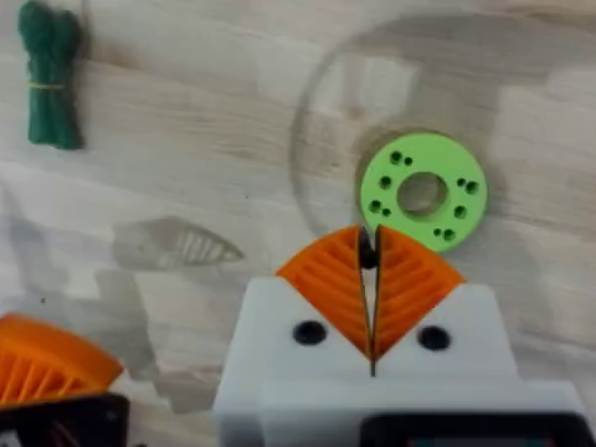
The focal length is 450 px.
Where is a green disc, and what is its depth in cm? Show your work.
Pixel: (422, 153)
Edge pixels: (366, 169), (484, 208)
Size in pixels = sqrt((484 - 366)^2 + (208 - 169)^2) = 124 px
Physical size: about 8.7 cm
Distance from the camera = focal length * physical size / size in pixels = 450 * 8.7 / 124 = 31.6 cm
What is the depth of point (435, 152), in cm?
31.1
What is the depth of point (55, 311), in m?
0.388
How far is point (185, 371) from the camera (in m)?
0.400
